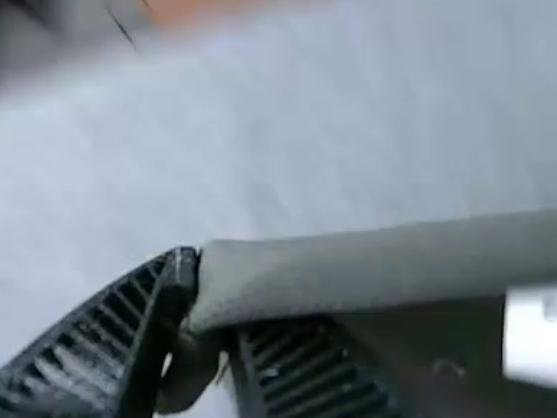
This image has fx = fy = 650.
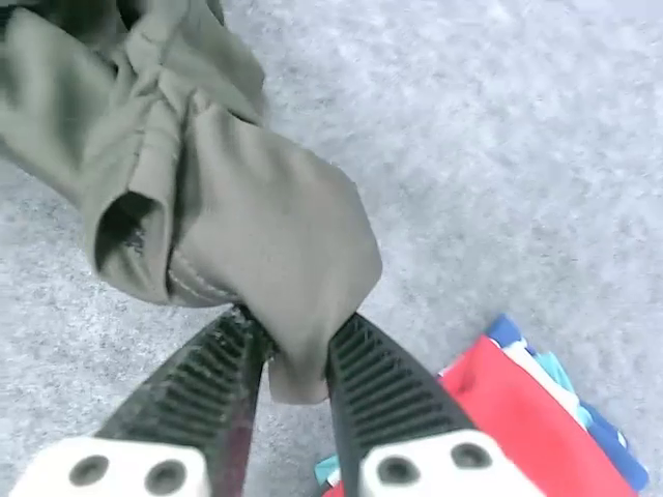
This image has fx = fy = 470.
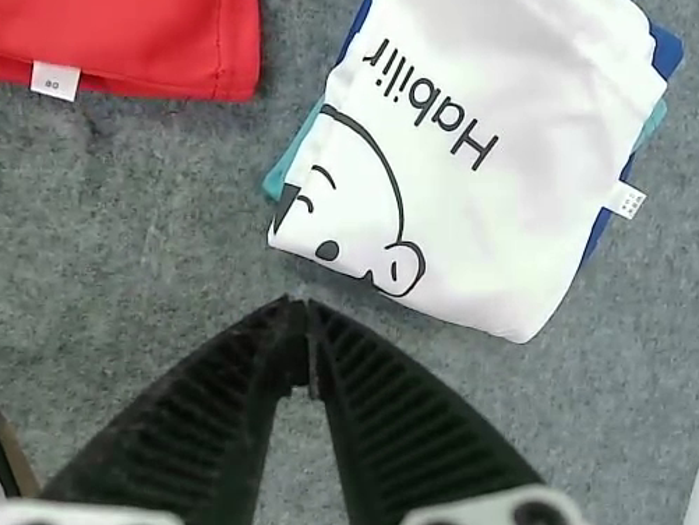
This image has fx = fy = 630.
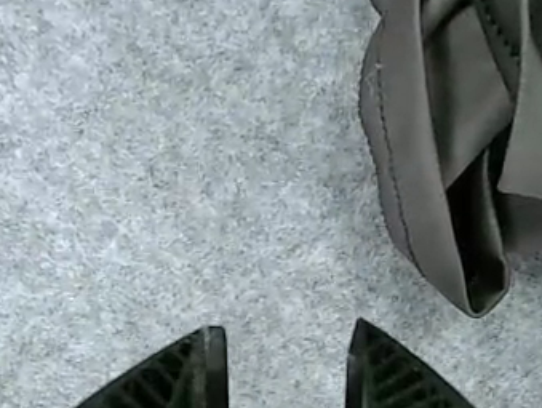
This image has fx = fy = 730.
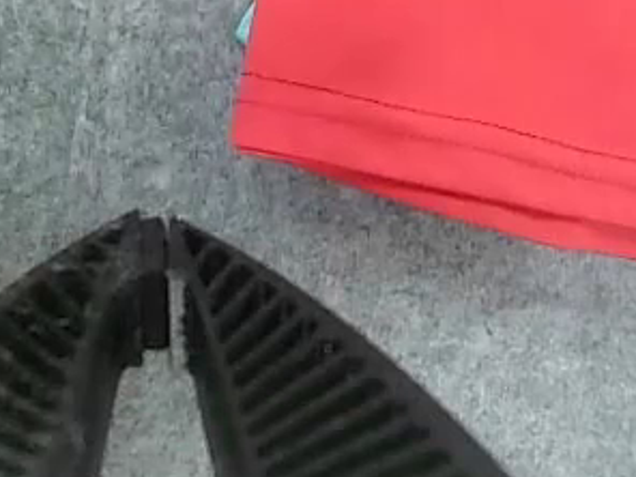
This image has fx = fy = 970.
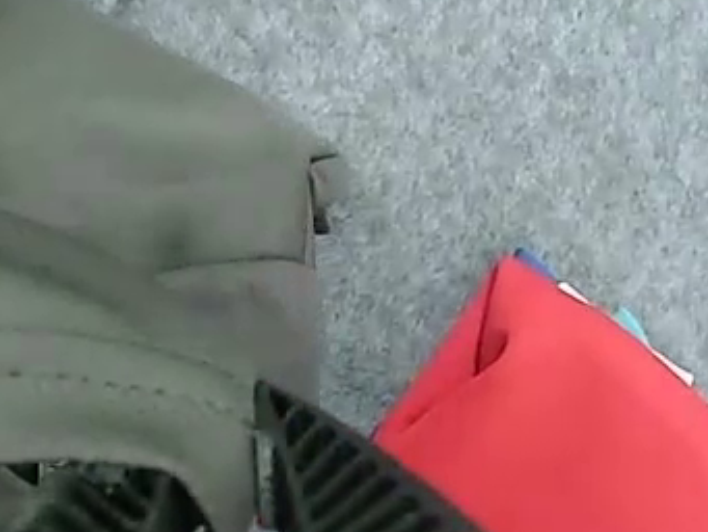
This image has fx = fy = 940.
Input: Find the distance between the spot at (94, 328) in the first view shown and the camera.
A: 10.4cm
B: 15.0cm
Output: A
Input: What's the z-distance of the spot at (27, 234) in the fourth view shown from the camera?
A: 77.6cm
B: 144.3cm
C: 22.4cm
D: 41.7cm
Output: C
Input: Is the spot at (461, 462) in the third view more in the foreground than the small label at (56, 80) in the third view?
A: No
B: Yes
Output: B
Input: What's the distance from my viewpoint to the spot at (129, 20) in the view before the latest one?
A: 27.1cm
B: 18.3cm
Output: A
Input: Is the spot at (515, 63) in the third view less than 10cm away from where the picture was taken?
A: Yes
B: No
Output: B
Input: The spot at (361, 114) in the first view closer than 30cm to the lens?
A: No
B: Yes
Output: A
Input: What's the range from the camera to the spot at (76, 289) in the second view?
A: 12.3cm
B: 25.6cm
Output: B
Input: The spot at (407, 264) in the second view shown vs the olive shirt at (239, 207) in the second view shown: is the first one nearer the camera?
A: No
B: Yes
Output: A
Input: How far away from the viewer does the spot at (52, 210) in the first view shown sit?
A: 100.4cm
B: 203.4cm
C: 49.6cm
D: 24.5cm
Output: C
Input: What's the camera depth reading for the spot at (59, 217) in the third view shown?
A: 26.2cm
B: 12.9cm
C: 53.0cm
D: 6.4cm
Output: A
